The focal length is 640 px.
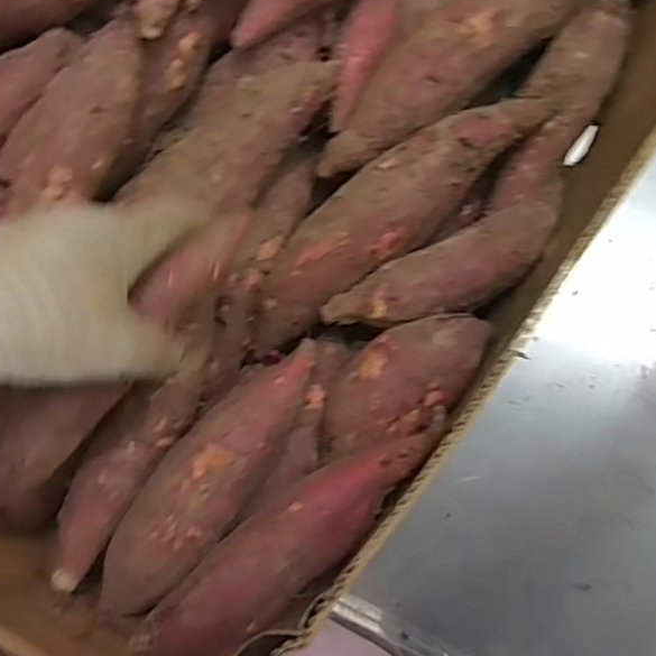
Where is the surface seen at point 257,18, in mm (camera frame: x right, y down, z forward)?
(-45, -178, 383)

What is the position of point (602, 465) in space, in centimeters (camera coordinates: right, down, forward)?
(20.4, 10.8, 51.5)

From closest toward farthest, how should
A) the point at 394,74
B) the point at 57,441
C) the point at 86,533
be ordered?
the point at 57,441 → the point at 86,533 → the point at 394,74

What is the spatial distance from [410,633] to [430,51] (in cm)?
41.4

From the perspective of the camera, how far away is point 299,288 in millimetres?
390

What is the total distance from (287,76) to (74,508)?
0.910 feet

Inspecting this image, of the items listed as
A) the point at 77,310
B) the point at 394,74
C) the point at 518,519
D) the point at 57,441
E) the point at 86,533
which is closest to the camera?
the point at 77,310

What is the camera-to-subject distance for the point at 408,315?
0.370m

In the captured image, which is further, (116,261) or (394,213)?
(394,213)

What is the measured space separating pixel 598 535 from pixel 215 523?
319mm

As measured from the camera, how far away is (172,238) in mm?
305

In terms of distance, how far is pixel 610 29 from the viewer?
403 mm

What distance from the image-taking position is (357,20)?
403 mm

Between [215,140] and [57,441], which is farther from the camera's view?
[215,140]

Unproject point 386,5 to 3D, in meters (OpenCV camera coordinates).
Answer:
(0.031, -0.194, 0.411)

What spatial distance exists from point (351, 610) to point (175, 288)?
12.73 inches

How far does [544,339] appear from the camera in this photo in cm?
50.8

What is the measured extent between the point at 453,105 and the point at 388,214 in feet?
0.288

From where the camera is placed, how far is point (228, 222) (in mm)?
328

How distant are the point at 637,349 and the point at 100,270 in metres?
0.408

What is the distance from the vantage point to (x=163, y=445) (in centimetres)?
36.5

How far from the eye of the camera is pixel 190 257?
0.316 meters

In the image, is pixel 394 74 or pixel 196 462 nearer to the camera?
pixel 196 462
